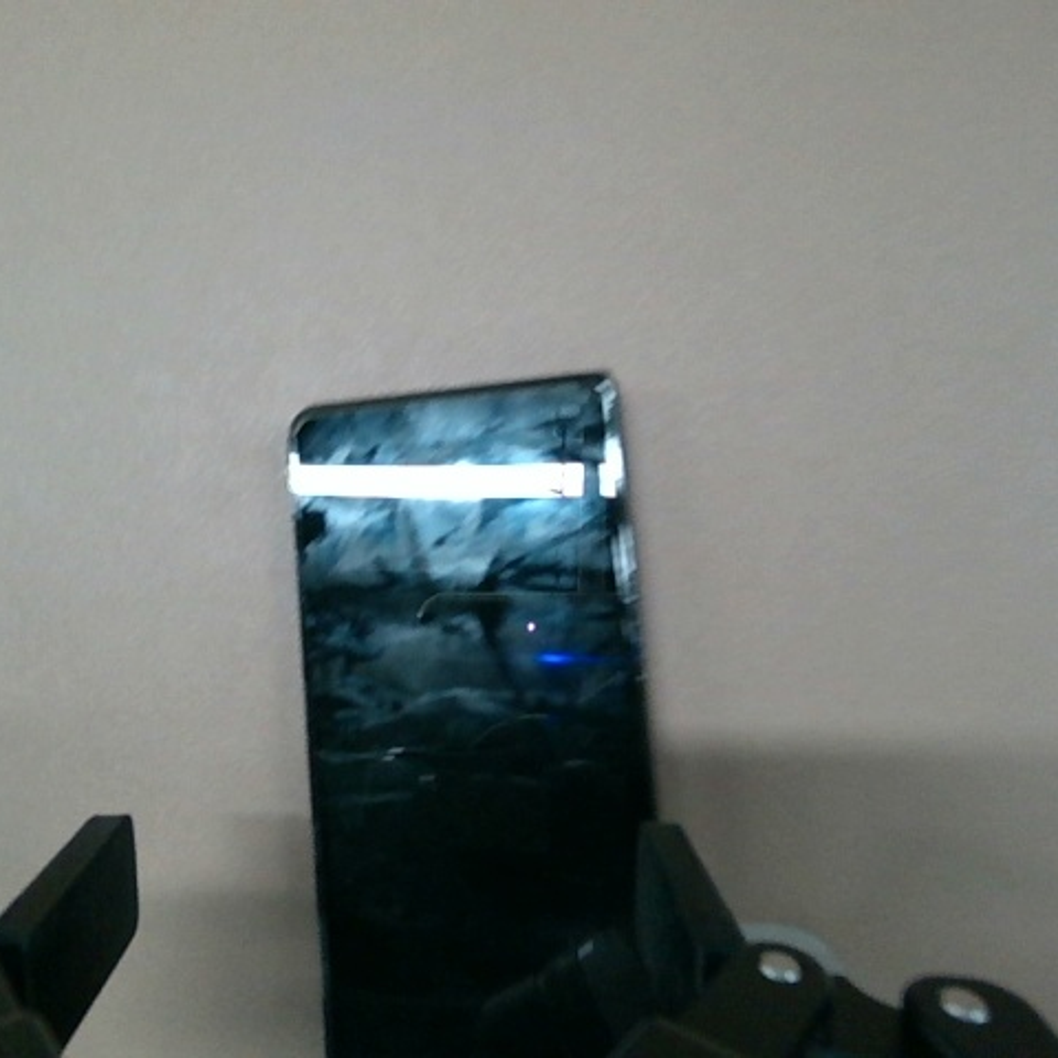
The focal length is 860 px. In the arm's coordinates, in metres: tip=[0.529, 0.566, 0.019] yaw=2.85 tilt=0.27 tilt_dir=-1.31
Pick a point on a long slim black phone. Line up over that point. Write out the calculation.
Long slim black phone: at (481, 759)
Spot straight below the gripper: (409, 824)
Offset right in the image: about 0.016 m
Offset up in the image: about 0.013 m
Image right, in the arm's axes = (cos(yaw), sin(yaw)) = (cos(2.85), sin(2.85)) = (-0.958, 0.287)
Image up, in the arm's axes = (-sin(yaw), cos(yaw)) = (-0.287, -0.958)
Move = offset right * image right + offset up * image up = 0.016 * (-0.958, 0.287) + 0.013 * (-0.287, -0.958) = (-0.019, -0.008) m
Target = tip + move = (0.529, 0.566) + (-0.019, -0.008) = (0.510, 0.558) m
Length of the move = sqrt((-0.019)^2 + (-0.008)^2) = 0.021 m
Lined up to begin with (within 0.02 m)? 0.021 >= 0.02, so no
